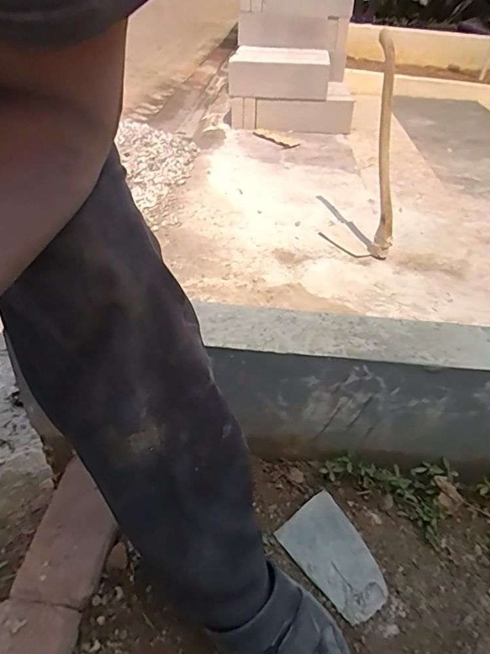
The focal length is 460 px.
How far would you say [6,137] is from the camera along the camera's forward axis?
0.223m

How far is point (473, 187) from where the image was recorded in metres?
2.211

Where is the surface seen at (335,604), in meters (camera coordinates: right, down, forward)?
(0.114, 0.348, 0.607)

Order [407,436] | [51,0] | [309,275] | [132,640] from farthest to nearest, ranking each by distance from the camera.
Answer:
1. [309,275]
2. [407,436]
3. [132,640]
4. [51,0]

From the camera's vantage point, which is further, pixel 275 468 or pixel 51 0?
pixel 275 468

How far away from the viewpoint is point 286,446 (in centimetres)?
71.4

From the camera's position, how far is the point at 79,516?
0.670 m

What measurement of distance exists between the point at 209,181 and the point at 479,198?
123.8cm

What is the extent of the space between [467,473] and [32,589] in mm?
641

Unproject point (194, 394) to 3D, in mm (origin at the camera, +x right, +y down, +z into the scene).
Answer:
(-42, 55, 386)

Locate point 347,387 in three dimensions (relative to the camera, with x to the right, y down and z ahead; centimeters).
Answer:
(13.9, 8.1, 63.4)

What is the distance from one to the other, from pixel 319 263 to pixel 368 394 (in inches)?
40.20

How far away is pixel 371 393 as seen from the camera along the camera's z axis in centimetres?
63.8

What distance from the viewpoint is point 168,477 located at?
41.5 cm

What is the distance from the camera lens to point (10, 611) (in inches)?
23.10

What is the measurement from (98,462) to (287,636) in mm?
303

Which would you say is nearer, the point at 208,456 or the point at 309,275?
the point at 208,456

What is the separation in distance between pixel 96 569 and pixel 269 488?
10.22 inches

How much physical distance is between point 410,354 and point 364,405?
100 millimetres

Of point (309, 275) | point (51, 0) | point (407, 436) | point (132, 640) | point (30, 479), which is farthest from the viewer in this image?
point (309, 275)

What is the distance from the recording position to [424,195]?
204.9 cm

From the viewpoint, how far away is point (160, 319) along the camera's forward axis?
33.9cm

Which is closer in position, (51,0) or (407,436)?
(51,0)
